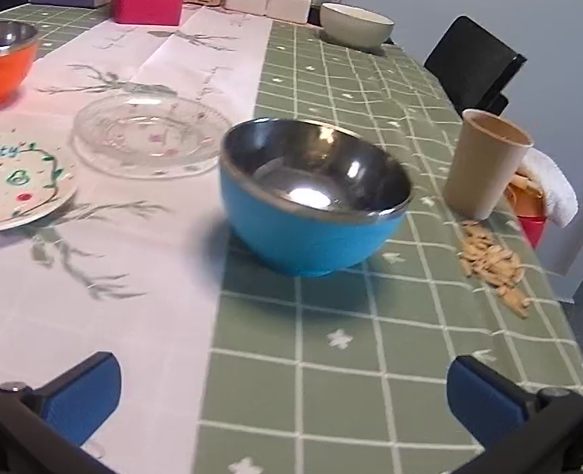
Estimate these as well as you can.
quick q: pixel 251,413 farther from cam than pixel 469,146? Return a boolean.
False

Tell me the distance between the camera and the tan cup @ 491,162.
About 43.5 cm.

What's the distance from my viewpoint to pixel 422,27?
About 116.2 cm.

